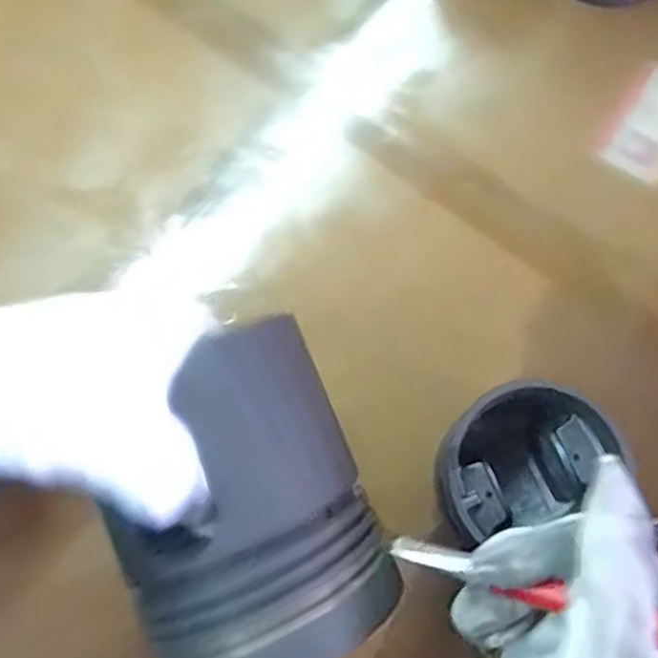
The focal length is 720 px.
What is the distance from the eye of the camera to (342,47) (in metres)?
0.531

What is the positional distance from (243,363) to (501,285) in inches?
11.67

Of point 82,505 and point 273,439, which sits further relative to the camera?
point 82,505

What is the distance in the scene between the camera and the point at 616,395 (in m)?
0.478

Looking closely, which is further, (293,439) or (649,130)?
(649,130)

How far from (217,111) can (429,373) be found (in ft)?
0.809

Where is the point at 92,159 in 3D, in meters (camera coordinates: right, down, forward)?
(-0.172, -0.125, 0.522)

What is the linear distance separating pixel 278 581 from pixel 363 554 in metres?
0.032

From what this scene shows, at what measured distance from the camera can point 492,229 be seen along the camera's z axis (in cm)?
49.5

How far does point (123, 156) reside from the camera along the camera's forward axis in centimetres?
52.0

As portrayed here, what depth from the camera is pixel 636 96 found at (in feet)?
1.662

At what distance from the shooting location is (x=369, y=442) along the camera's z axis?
46.1 centimetres

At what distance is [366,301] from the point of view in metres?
0.482

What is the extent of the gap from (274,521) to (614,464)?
11.3 cm

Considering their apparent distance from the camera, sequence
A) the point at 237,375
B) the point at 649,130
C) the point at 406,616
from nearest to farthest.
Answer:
the point at 237,375 < the point at 406,616 < the point at 649,130

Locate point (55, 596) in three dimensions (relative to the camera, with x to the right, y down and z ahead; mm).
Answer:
(-164, 160, 461)

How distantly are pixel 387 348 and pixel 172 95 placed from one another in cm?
25.1

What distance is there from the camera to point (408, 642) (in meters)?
0.447

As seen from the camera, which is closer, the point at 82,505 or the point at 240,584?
the point at 240,584

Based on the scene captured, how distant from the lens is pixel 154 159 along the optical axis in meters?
0.517

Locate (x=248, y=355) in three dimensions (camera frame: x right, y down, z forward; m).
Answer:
(-0.025, 0.008, 0.232)

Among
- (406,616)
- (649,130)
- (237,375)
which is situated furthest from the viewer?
(649,130)

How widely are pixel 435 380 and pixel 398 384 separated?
0.079ft
